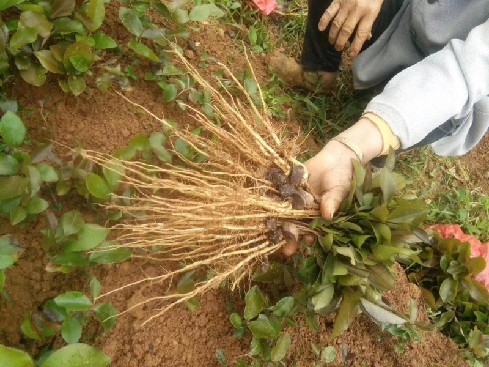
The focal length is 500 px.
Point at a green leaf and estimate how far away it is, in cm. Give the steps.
Pixel: (345, 312)
Endpoints: (334, 338), (353, 293)
Span in pixels = sqrt((353 - 334)**2 + (338 - 293)**2) = 49 px
True span ~ 7.1 cm
Distance from the camera = focal length * true span / span in pixels = 500 * 7.1 / 49 = 72.4 cm
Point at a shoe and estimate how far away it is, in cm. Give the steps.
Pixel: (302, 74)
Endpoints: (268, 60), (335, 88)
Span in pixels = sqrt((335 - 268)**2 + (88 - 60)**2) = 73 px
True span ~ 16.5 cm
Distance from the camera = focal length * true span / span in pixels = 500 * 16.5 / 73 = 113.0 cm
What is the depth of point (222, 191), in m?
0.76
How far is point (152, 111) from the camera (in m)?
0.88
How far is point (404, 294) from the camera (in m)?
0.85
